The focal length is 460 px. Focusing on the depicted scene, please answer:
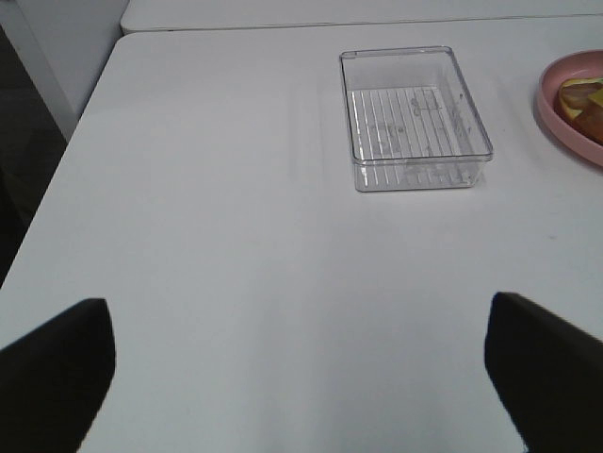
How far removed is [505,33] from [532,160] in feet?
0.846

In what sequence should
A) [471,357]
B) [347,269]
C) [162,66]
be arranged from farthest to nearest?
[162,66] → [347,269] → [471,357]

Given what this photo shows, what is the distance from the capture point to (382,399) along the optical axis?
0.345 metres

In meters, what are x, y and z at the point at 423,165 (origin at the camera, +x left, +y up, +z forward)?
(-0.122, 0.039, 0.457)

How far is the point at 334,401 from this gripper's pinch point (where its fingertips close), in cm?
25.3

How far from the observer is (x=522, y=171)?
0.491 m

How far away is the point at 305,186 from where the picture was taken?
1.605 feet

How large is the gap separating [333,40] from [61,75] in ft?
1.176

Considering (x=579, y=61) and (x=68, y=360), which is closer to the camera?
(x=68, y=360)

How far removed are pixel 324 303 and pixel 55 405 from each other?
0.315 meters

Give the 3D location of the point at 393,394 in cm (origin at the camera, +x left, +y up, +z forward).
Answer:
(-7.0, -13.9, 34.7)

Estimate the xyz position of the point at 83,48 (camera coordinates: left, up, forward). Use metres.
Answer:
(0.278, 0.202, 0.604)

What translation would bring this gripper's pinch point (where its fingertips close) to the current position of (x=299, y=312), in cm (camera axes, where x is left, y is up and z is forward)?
(0.0, -5.9, 27.3)

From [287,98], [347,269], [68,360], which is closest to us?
[68,360]

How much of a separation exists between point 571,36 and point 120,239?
2.111ft

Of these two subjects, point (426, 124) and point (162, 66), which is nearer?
point (426, 124)

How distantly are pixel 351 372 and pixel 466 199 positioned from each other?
0.706 ft

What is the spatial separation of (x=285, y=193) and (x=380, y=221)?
102mm

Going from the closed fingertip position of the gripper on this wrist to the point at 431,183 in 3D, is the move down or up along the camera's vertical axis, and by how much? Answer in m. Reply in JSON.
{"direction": "up", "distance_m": 0.054}

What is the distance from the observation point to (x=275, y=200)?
47.7 centimetres

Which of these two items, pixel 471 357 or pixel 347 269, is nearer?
pixel 471 357

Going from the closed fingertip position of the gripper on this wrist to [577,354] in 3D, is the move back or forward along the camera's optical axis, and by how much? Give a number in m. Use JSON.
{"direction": "back", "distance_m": 0.033}

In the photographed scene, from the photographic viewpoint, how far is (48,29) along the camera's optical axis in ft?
1.736

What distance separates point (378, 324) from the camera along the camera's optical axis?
384mm

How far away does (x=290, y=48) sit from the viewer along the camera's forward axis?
0.662 metres

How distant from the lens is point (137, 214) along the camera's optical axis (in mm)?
472

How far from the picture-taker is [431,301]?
1.300ft
